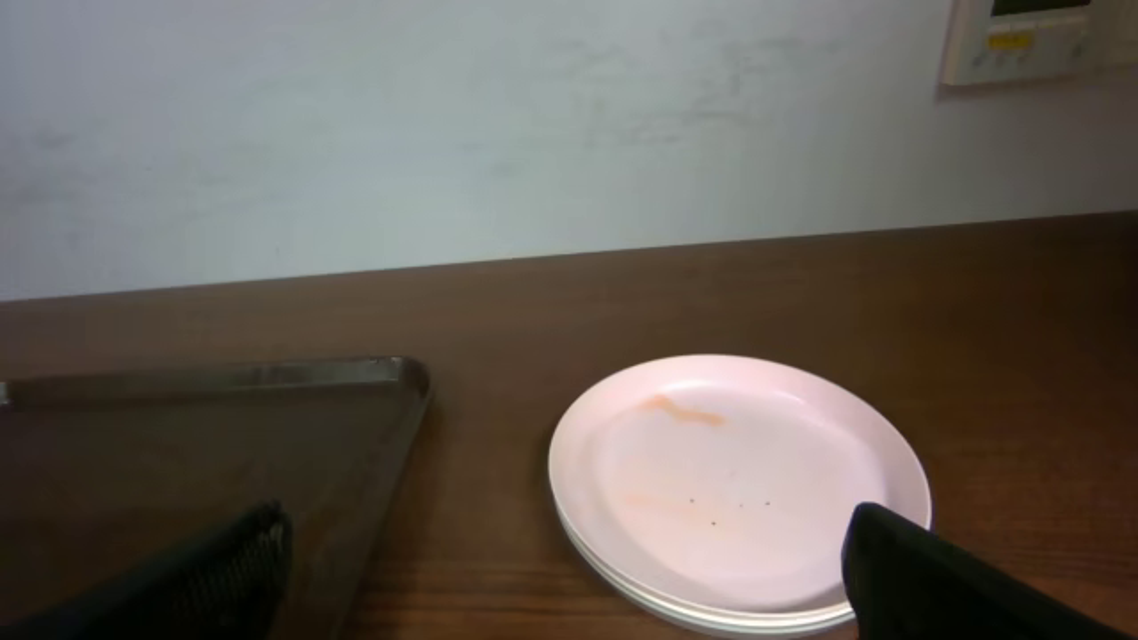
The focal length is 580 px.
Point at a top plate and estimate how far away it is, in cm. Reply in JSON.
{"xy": [721, 454], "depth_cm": 32.6}
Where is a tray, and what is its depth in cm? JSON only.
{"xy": [144, 454], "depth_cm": 39.5}
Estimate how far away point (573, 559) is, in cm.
28.8
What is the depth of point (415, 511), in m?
0.327
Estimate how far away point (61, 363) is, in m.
0.525
